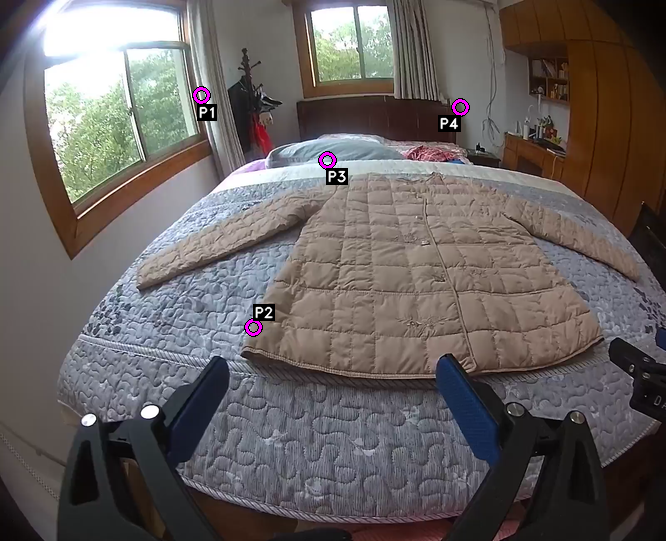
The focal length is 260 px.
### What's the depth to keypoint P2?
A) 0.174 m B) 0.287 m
B

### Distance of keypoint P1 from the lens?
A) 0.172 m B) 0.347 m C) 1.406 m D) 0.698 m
C

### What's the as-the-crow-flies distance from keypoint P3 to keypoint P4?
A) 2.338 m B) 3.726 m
A

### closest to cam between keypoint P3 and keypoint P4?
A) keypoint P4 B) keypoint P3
B

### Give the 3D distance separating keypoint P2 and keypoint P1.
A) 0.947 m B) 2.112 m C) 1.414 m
B

